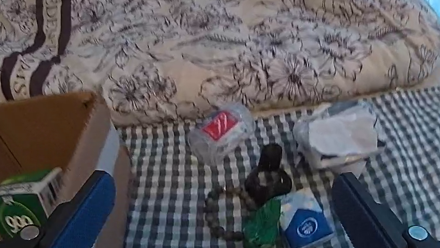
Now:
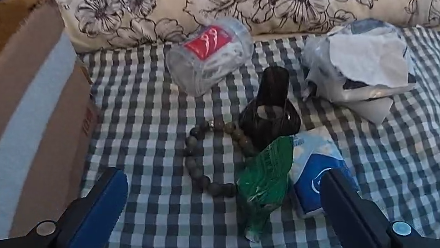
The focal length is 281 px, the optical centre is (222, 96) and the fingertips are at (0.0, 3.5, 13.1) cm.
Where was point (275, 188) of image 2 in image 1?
[268, 233]
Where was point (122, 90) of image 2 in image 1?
[152, 160]
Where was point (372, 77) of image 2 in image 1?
[344, 149]
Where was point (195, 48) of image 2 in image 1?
[210, 131]
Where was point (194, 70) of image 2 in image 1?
[209, 147]
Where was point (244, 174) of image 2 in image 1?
[248, 224]
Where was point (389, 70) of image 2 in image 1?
[360, 140]
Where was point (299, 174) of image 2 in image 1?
[288, 223]
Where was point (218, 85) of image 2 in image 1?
[228, 156]
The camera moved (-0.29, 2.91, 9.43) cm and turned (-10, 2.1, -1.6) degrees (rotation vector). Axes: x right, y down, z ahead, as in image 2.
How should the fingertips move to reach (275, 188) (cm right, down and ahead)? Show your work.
Same point in image 1: (268, 233)
Lens distortion: too large to triangulate
Depth ≈ 18.6 cm
Right of the camera ≈ 3.7 cm
Down from the camera ≈ 6.4 cm
From the fingertips = (right, down, depth) − fingertips = (3.7, 6.4, 18.6) − (0.0, 3.5, 13.1) = (3.7, 2.9, 5.5) cm
Would closing now pinch that exact spot? no
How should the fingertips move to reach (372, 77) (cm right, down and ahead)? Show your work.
Same point in image 1: (344, 149)
Lens distortion: too large to triangulate
Depth ≈ 23.0 cm
Right of the camera ≈ 13.8 cm
Down from the camera ≈ -1.7 cm
From the fingertips = (right, down, depth) − fingertips = (13.8, -1.7, 23.0) − (0.0, 3.5, 13.1) = (13.8, -5.2, 9.9) cm
Would closing now pinch that exact spot? no
